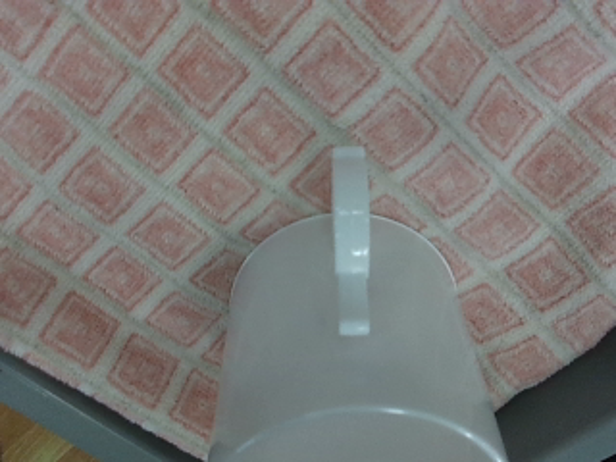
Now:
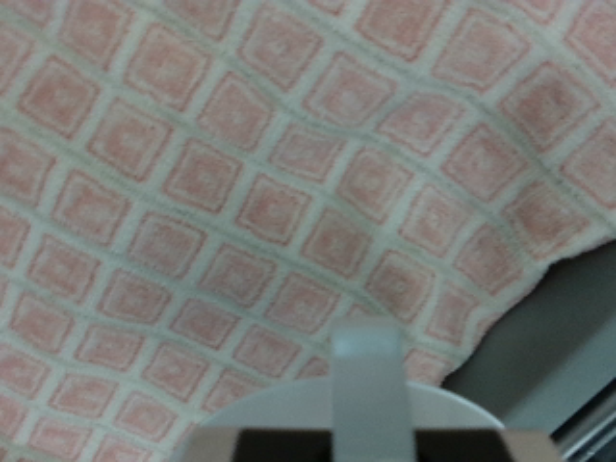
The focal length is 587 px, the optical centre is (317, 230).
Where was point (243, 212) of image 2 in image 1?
[476, 114]
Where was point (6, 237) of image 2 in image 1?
[212, 82]
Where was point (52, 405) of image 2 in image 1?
[188, 281]
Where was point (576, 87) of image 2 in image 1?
out of view
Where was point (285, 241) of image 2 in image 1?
[504, 155]
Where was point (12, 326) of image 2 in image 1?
[178, 185]
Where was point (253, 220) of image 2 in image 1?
[482, 124]
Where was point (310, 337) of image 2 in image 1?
[487, 262]
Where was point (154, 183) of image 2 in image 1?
[408, 58]
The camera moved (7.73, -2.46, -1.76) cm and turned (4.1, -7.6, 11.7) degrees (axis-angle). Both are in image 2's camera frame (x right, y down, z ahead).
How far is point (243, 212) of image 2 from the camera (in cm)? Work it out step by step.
In image 1: (476, 114)
Lens distortion: small
Without the rotation = (476, 114) rotated by (-4.1, 7.6, -11.7) degrees = (536, 114)
Shift in x = 536 - 243 = 293 px
Pixels from centre = 536 - 317 = 219 px
Depth = (focal length · move right - pixels from centre · move ahead) / shift = (587 · 7.73 - 219 · (-1.76)) / 293 = (4537.51 - (-385.44)) / 293 = 4922.95 / 293 = 16.8 cm
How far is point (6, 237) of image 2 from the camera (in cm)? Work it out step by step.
In image 1: (212, 82)
Lens distortion: small
Without the rotation = (212, 82) rotated by (-4.1, 7.6, -11.7) degrees = (269, 144)
Shift in x = 269 - 6 = 263 px
Pixels from centre = 269 - 317 = -48 px
Depth = (focal length · move right - pixels from centre · move ahead) / shift = (587 · 7.73 - (-48) · (-1.76)) / 263 = (4537.51 - 84.48) / 263 = 4453.03 / 263 = 16.9 cm
